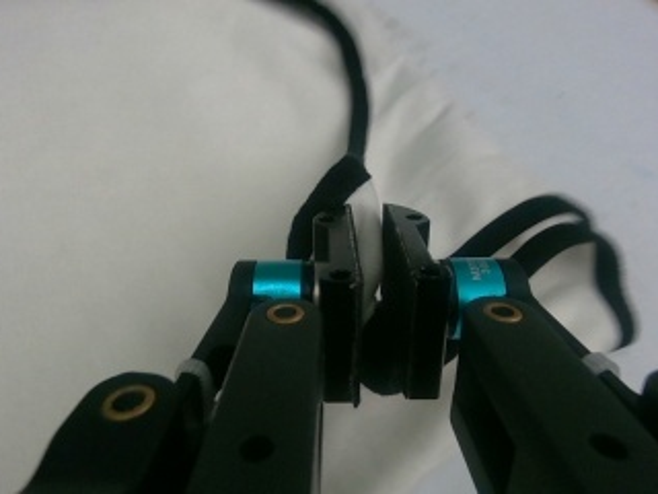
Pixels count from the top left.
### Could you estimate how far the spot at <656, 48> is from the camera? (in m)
0.307

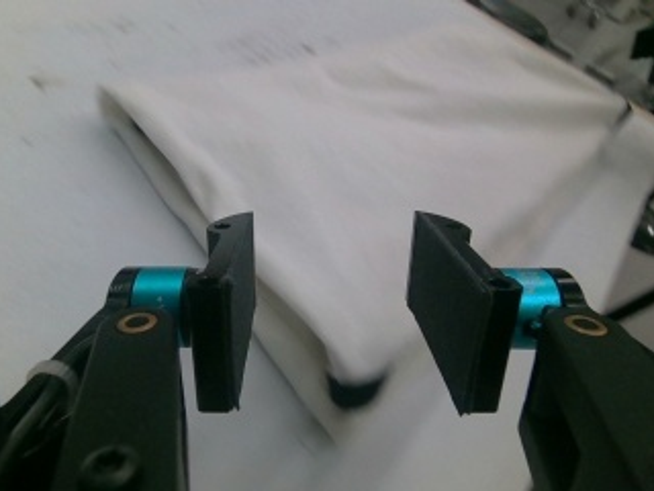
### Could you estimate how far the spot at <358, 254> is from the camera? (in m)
0.205

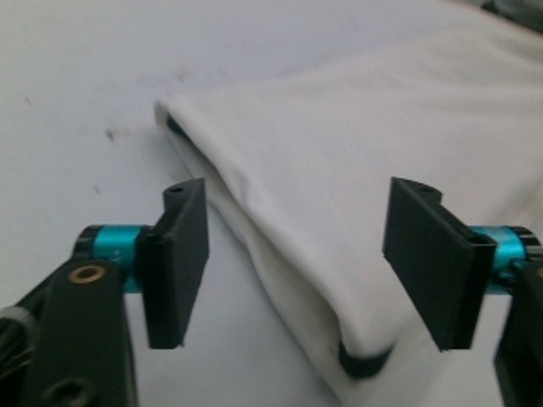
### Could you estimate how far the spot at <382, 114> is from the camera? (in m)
0.269

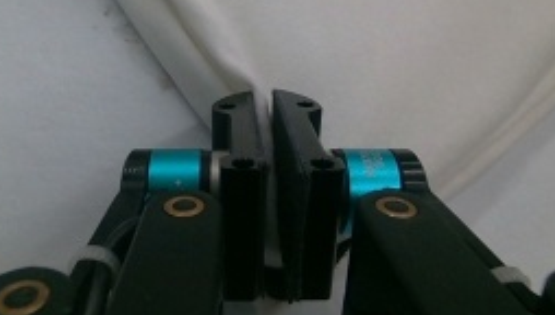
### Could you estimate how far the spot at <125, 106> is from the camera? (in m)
0.114

